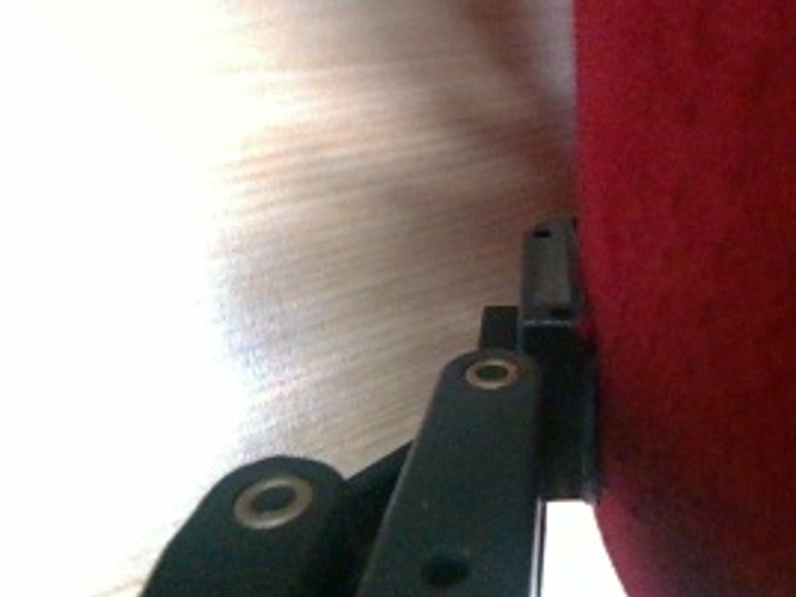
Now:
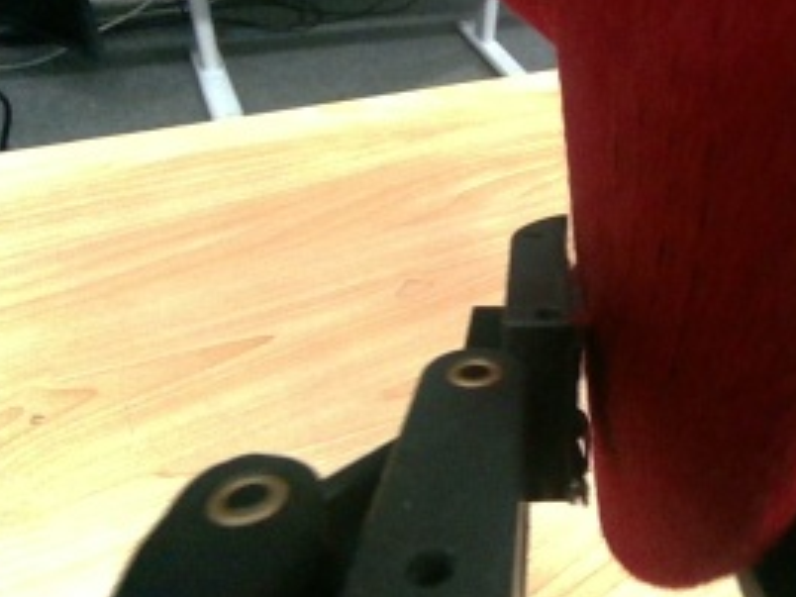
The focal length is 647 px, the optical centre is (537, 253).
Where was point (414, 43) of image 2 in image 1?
out of view
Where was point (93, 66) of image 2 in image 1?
out of view
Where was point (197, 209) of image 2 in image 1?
out of view
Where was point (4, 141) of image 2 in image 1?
out of view
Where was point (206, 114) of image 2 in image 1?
out of view
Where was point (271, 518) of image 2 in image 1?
on the gripper
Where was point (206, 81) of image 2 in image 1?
out of view
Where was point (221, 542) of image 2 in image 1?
on the gripper
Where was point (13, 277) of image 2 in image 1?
out of view
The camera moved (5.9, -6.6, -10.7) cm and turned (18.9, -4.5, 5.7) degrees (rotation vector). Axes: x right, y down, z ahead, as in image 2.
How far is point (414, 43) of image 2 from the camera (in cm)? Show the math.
Match in image 1: out of view, so can't triangulate
Depth by eye ≈ 189.5 cm
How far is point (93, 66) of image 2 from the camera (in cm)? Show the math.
Match in image 1: out of view, so can't triangulate
Depth by eye ≈ 155.1 cm
